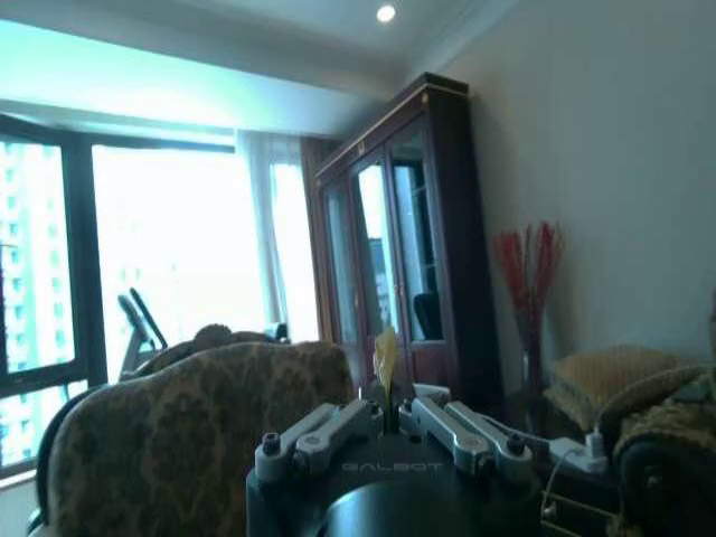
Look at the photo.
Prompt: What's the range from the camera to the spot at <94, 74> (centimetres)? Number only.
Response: 229

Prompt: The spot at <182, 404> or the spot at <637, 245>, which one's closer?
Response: spot at <182, 404>

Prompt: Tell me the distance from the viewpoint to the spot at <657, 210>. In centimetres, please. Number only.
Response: 168

